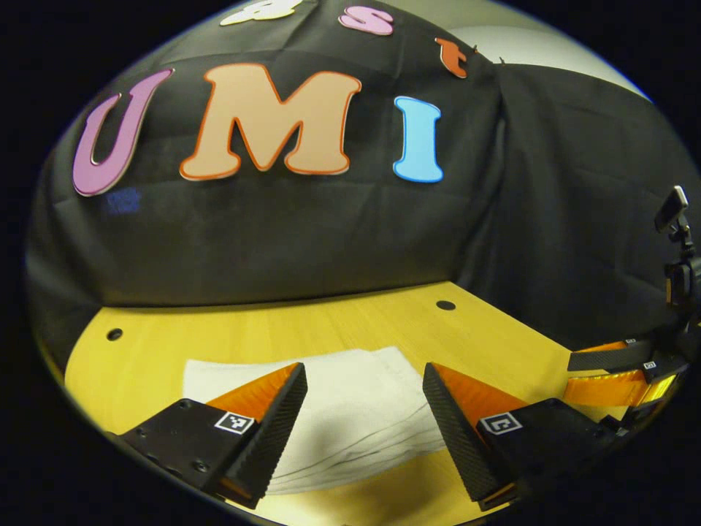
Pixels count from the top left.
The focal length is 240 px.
Is the surface at (274, 100) nearer to the camera than the surface at (220, 283), or the other way round?
the surface at (274, 100)
The surface at (220, 283) to the surface at (371, 355), how far? Spell it out.
thirty-six centimetres
Where along the depth axis is the surface at (271, 142), counting from the camera? Spell it out.
thirty-seven centimetres
How long would a straight line from the surface at (274, 100) to the surface at (318, 112) be? Spell it out.
ten centimetres
Let me know the depth of the surface at (371, 355). Spell it out.
thirty-six centimetres
what is distance of the surface at (255, 347) to the camera
Spell it out.
thirty-seven centimetres
